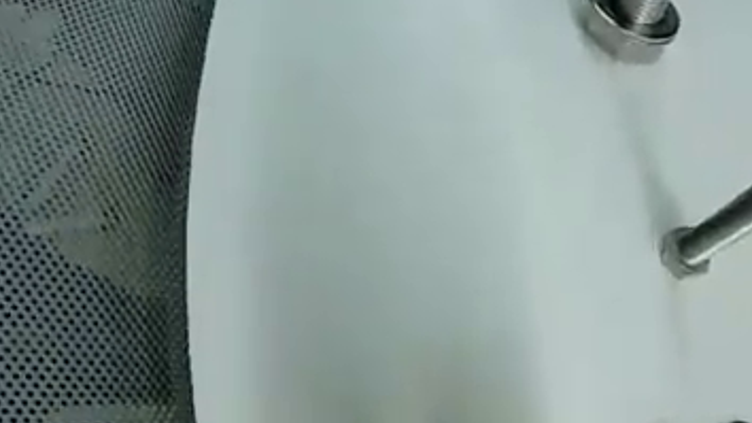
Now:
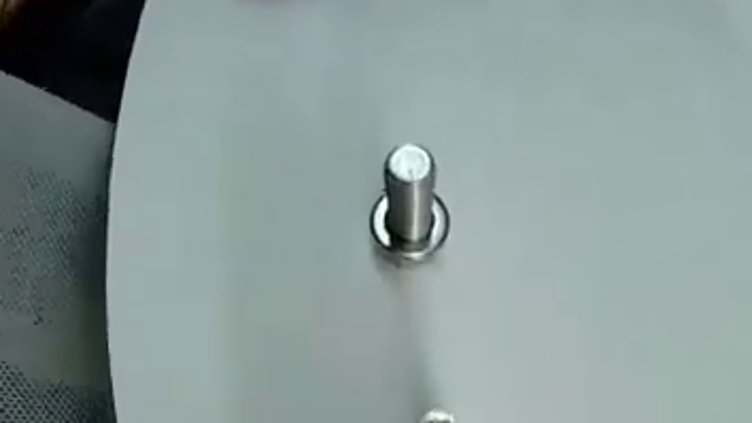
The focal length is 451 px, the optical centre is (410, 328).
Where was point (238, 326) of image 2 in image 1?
[397, 101]
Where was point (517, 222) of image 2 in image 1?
[733, 56]
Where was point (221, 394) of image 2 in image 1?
[361, 185]
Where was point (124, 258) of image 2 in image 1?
[232, 39]
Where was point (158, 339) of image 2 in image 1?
[269, 118]
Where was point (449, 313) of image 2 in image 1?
[680, 125]
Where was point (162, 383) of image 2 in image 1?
[267, 173]
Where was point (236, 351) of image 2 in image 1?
[391, 131]
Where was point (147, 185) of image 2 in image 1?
out of view
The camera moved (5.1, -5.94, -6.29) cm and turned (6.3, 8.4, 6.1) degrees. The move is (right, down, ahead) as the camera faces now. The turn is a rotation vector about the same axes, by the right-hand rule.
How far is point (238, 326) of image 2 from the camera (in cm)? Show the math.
Same point in image 1: (397, 101)
Lens distortion: too large to triangulate
Estimated depth ≈ 20.9 cm
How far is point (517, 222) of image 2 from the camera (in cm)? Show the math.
Same point in image 1: (733, 56)
Lens distortion: too large to triangulate
Estimated depth ≈ 22.3 cm
